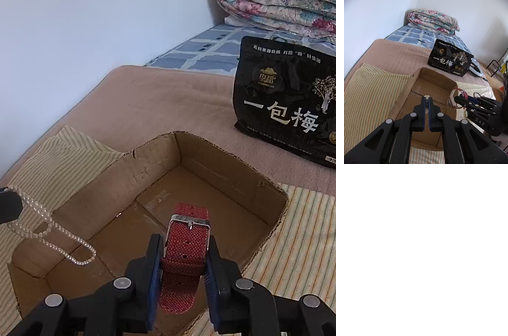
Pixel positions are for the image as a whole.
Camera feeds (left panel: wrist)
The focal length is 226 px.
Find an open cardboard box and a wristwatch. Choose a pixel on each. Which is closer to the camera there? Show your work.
Open cardboard box: pixel (214, 154), depth: about 24.5 cm
Wristwatch: pixel (186, 250), depth: about 9.9 cm
Depths: 9.9 < 24.5
Closer to the camera: wristwatch
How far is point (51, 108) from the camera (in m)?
0.45
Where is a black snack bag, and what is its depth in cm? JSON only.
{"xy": [316, 111], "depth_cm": 24.9}
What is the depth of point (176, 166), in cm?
30.4
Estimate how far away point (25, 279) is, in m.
0.19
